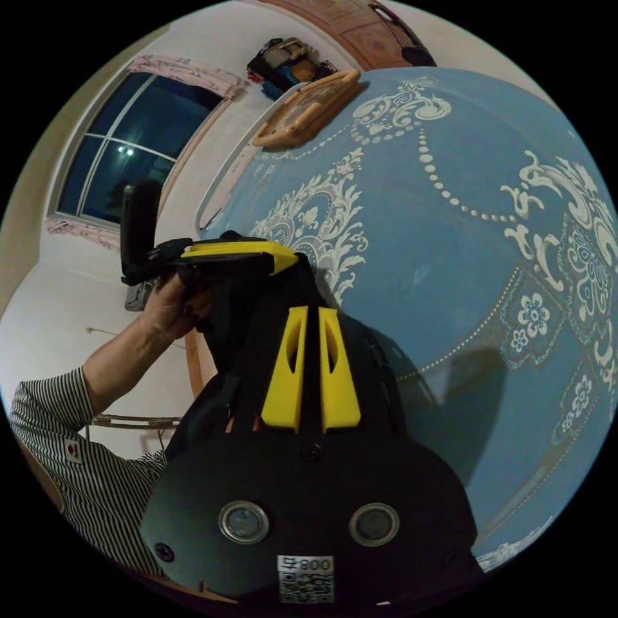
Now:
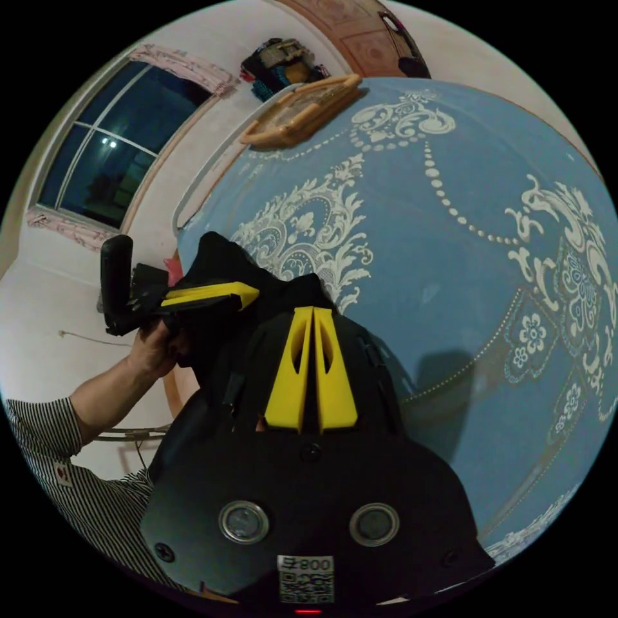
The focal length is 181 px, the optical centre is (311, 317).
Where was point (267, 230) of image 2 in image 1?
[278, 226]
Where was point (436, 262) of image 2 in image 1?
[427, 244]
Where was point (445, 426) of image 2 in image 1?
[437, 412]
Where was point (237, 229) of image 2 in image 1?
[253, 227]
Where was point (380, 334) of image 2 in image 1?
[372, 316]
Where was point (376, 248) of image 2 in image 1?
[371, 235]
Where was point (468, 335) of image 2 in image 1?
[461, 316]
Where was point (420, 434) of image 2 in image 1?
[410, 418]
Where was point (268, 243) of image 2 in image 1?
[278, 238]
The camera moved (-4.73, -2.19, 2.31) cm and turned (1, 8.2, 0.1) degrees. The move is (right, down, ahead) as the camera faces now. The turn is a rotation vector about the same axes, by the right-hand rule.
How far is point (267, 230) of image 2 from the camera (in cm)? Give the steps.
In image 1: (278, 226)
Lens distortion: too large to triangulate
Depth by eye ≈ 45.7 cm
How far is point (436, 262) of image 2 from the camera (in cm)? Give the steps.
In image 1: (427, 244)
Lens distortion: too large to triangulate
Depth by eye ≈ 22.8 cm
